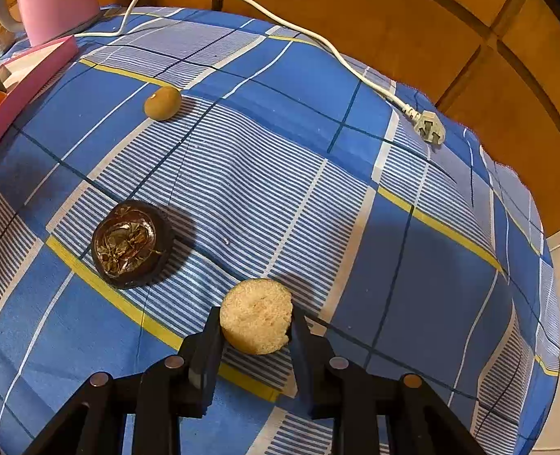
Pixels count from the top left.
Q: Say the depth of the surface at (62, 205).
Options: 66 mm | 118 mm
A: 118 mm
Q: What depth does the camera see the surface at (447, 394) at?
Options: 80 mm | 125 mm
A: 125 mm
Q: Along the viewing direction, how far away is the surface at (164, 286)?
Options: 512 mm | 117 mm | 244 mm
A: 117 mm
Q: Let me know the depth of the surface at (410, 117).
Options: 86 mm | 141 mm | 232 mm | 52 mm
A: 232 mm
